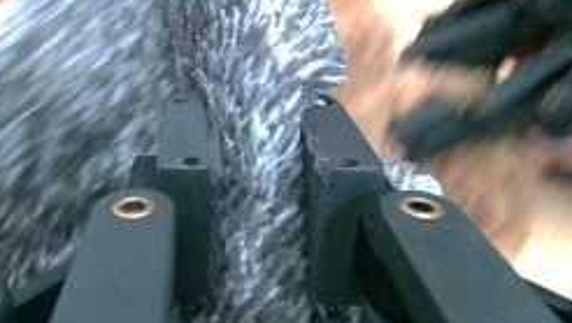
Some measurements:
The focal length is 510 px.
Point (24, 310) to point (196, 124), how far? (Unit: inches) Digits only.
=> 1.7
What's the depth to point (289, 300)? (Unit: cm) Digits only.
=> 9.1
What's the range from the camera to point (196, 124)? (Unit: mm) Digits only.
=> 94
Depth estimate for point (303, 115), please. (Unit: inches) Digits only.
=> 4.0
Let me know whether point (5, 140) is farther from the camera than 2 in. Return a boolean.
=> True
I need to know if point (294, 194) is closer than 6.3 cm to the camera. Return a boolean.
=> False
